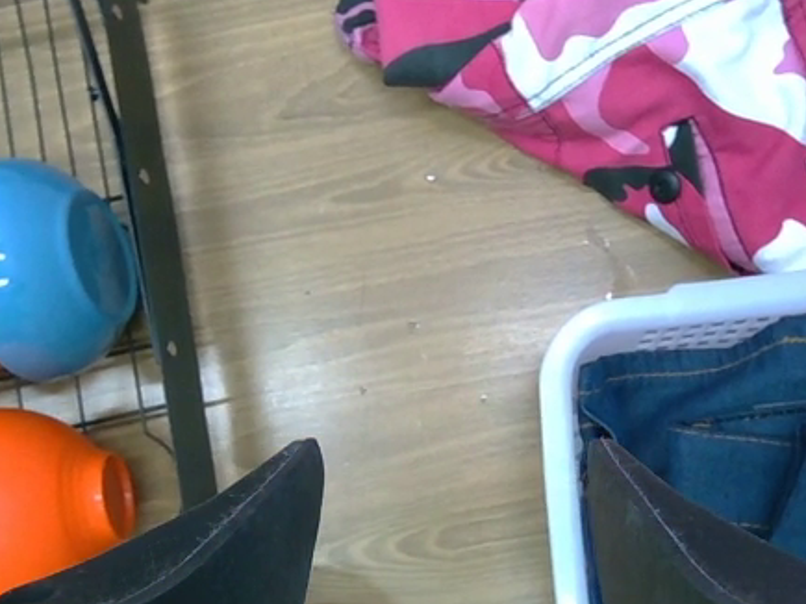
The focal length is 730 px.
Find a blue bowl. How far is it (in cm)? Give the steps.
Pixel: (37, 254)
Edge pixels: (6, 160), (76, 371)
Size in the image = √((76 − 6)² + (371 − 160)²) = 222 px
Physical size ≈ 10.8 cm
Depth = focal length × physical size ÷ size in the image = 730 × 10.8 ÷ 222 = 35.5 cm
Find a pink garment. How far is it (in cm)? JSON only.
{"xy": [701, 62], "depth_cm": 35.9}
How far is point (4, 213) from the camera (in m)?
0.334
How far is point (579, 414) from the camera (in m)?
0.332
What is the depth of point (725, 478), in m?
0.319
